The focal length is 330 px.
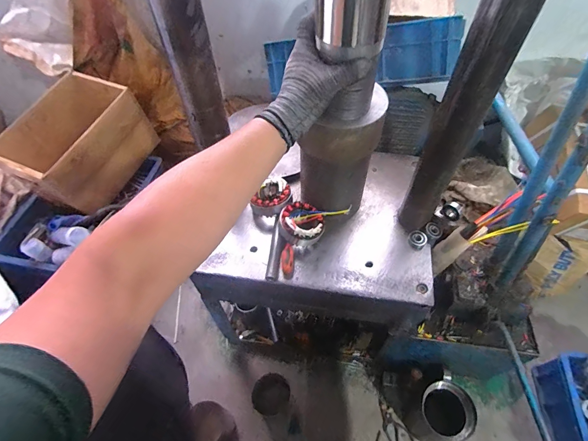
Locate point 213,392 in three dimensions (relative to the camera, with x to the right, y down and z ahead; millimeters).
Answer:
(-216, 467, 917)

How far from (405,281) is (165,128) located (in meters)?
0.932

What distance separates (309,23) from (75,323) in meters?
0.417

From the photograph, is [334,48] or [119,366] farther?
[334,48]

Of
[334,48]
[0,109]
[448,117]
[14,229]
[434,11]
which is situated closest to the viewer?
[334,48]

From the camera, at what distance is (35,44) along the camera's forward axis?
3.159 feet

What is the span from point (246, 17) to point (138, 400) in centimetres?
104.6

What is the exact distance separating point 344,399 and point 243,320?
36.9 centimetres

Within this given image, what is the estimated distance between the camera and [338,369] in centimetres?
90.6

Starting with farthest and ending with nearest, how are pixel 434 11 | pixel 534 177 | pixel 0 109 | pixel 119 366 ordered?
pixel 0 109 > pixel 434 11 > pixel 534 177 > pixel 119 366

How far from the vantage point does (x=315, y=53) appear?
431 millimetres

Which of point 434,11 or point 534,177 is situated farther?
point 434,11

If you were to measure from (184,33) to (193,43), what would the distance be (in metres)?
0.015

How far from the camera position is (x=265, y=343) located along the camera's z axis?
96.8cm

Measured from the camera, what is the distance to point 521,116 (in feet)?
3.473

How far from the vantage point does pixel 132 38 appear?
0.957 m

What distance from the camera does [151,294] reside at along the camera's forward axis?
31.3 cm

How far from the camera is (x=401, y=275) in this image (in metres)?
0.616

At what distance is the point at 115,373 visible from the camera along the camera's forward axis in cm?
28.2

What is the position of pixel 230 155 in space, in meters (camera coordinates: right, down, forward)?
(-0.069, -0.072, 0.373)

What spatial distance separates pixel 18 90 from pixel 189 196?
161.6 centimetres

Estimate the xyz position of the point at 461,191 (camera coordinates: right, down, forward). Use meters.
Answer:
(0.410, -0.070, 0.786)

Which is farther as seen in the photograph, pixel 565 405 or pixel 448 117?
pixel 565 405
